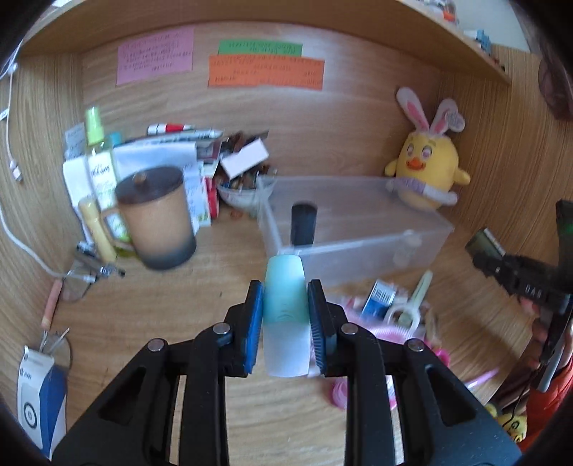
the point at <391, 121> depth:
42 cm.
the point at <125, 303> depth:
21 cm.
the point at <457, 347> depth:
18 cm.
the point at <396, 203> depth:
37 cm.
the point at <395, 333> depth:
16 cm.
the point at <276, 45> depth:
28 cm.
